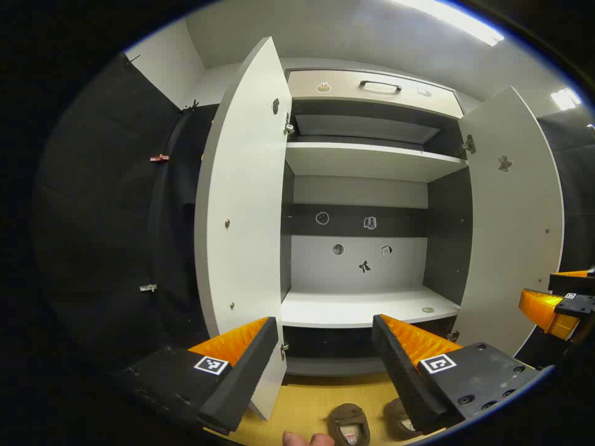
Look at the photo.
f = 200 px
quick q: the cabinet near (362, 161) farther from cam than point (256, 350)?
Yep.
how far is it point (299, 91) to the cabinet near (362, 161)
Approximately 28.7 centimetres.
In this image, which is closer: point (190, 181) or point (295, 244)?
Point (295, 244).
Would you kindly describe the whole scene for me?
A wide-angle camera looks into a cabinet whose two white doors stand open, with small stickers on its doors, drawer and back panel. Black and orange gripper fingers with printed square markers reach in from the bottom of the view. Dark fabric hangs at the side, and bright lights shine from the ceiling above.
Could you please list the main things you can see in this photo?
I can see an open cabinet with shelves and stickers, a drawer, black fabric, a light-coloured floor, ceiling lights, and black and orange gripper fingers.
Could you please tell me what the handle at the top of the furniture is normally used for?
It is normally used for pulling the drawer open and pushing it closed.
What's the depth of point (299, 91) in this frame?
I'd say 43.0 centimetres.
